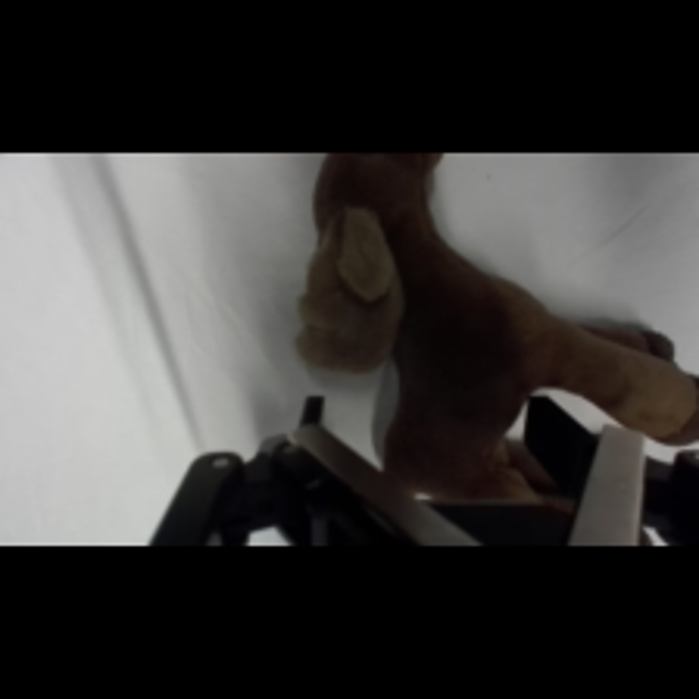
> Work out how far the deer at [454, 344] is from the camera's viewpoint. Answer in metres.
About 0.139 metres
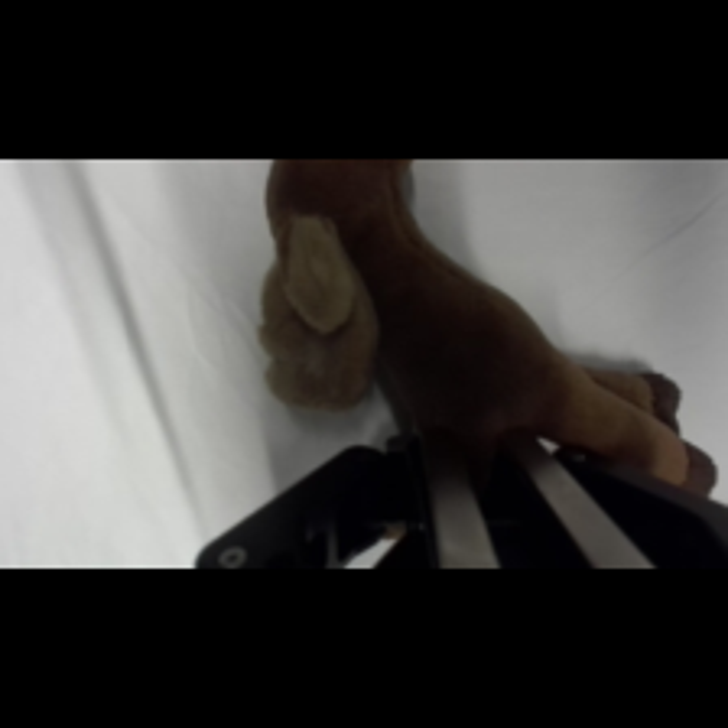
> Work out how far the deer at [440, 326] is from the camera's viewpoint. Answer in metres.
About 0.128 metres
